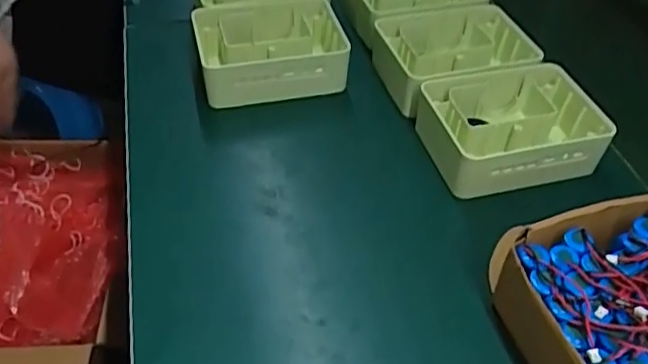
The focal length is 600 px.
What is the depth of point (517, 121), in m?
0.508
